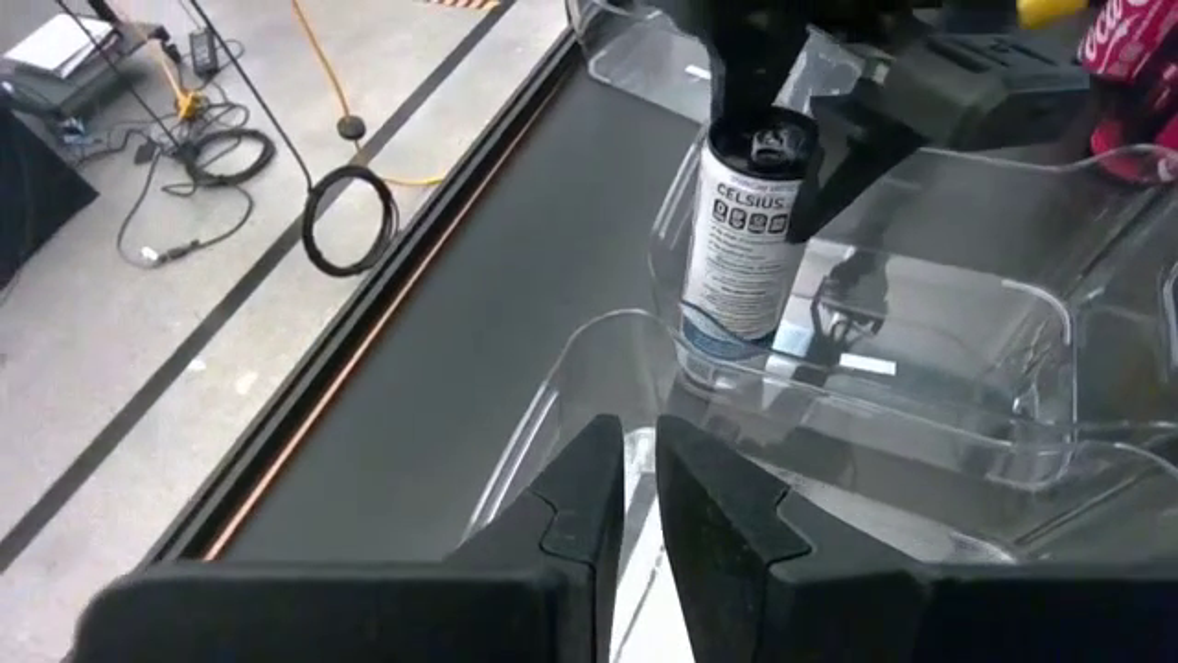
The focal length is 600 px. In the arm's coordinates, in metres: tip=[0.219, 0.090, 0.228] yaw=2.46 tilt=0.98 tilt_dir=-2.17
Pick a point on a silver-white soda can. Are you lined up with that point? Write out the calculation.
Silver-white soda can: at (748, 240)
Going straight down, the gripper lands at: (672, 650)
Error right in the image ≈ 0.045 m
Error up in the image ≈ 0.137 m
Image right, in the arm's axes = (cos(yaw), sin(yaw)) = (cos(2.46), sin(2.46)) = (-0.777, 0.630)
Image up, in the arm's axes = (-sin(yaw), cos(yaw)) = (-0.630, -0.777)
Move = error right × image right + error up × image up = 0.045 × (-0.777, 0.630) + 0.137 × (-0.630, -0.777) = (-0.121, -0.078) m
Target = tip + move = (0.219, 0.090) + (-0.121, -0.078) = (0.098, 0.012) m
Distance to move = √((-0.121)² + (-0.078)²) = 0.144 m
Lined up (within 0.02 m)? 0.144 ≥ 0.02, so no
